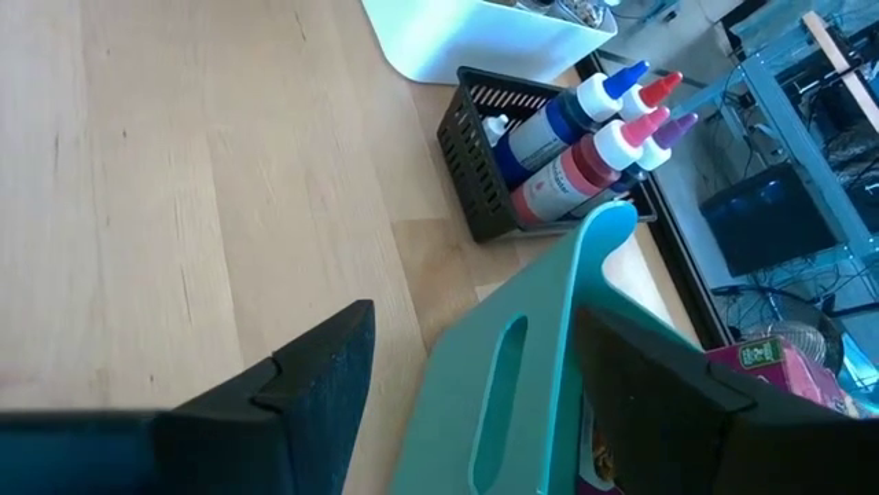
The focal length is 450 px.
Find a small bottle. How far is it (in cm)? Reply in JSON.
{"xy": [587, 103], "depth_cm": 27.3}
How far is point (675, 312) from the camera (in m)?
0.401
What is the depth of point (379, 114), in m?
0.296
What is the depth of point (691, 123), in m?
0.271
